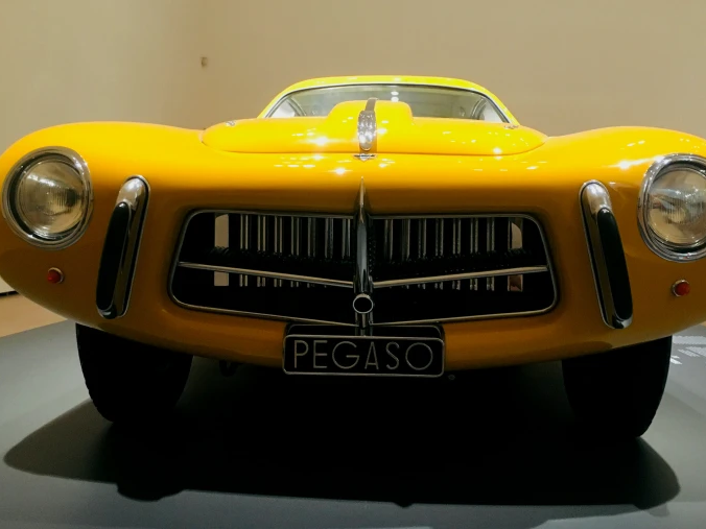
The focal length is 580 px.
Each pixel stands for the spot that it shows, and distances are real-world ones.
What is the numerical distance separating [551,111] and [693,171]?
519 centimetres

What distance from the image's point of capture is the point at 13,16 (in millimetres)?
3834

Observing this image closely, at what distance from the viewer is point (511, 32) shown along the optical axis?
5944 mm

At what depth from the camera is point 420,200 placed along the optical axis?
1.20 metres

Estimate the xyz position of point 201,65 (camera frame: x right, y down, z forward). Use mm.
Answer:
(-1600, -2105, 6149)

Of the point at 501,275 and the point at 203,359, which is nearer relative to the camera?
the point at 501,275

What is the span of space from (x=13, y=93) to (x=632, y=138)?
3968mm

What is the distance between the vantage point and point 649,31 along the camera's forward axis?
19.4ft

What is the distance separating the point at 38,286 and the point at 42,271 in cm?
4

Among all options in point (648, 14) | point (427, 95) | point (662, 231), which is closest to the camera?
point (662, 231)

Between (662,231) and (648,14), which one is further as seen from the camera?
(648,14)

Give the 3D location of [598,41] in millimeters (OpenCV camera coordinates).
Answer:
(2546, -2313, 5914)

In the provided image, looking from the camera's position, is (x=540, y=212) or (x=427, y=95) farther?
(x=427, y=95)

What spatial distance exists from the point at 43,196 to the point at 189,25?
17.3 feet

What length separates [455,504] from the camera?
1232 millimetres

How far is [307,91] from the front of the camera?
2.78 m

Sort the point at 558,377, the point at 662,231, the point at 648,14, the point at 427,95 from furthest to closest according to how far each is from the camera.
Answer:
the point at 648,14, the point at 427,95, the point at 558,377, the point at 662,231

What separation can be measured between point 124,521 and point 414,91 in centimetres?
211

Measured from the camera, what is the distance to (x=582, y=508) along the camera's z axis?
1.22 metres

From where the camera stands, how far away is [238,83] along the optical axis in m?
6.17

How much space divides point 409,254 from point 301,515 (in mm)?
654

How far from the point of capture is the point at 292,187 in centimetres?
121

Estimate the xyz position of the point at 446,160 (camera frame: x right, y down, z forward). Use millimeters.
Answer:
(205, -228, 1259)
